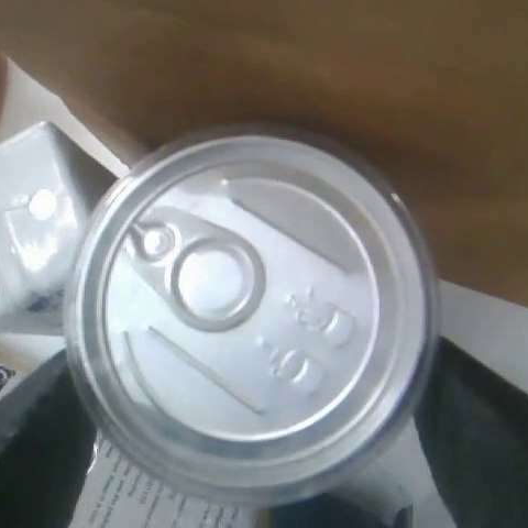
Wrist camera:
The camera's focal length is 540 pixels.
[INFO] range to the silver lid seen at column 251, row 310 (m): 0.101
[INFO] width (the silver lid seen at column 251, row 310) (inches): 2.7
